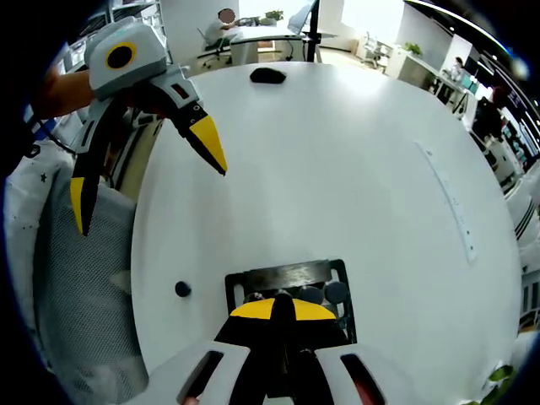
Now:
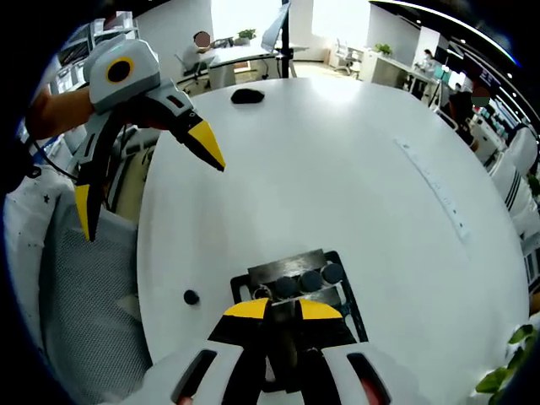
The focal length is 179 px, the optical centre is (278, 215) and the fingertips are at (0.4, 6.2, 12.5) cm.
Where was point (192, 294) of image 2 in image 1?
[184, 286]
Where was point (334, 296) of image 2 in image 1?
[332, 308]
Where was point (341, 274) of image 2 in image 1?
[344, 295]
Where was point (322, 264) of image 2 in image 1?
[326, 278]
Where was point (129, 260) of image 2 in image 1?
[126, 238]
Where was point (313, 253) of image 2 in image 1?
[318, 263]
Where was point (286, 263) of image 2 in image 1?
[287, 271]
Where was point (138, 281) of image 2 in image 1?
[132, 266]
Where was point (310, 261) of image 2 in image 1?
[313, 273]
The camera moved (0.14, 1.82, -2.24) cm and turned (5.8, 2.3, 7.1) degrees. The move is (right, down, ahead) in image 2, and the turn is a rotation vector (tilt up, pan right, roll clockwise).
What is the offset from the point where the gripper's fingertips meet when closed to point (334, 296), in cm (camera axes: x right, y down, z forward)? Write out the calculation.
In image 1: (332, 308)
Lens distortion: too large to triangulate
Depth by eye ~ 15.5 cm
Right of the camera ~ 5.4 cm
Down from the camera ~ 7.8 cm
From the fingertips = (right, down, depth) - fingertips = (5.4, 7.8, 15.5) - (0.4, 6.2, 12.5) = (5.0, 1.6, 3.0) cm
Would the fingertips close on that exact spot? no
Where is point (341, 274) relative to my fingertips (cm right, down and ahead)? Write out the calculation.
In image 1: (344, 295)
Lens distortion: too large to triangulate
Depth by eye ~ 14.7 cm
Right of the camera ~ 5.6 cm
Down from the camera ~ 5.2 cm
From the fingertips = (right, down, depth) - fingertips = (5.6, 5.2, 14.7) - (0.4, 6.2, 12.5) = (5.2, -1.0, 2.2) cm
Would the fingertips close on that exact spot? no
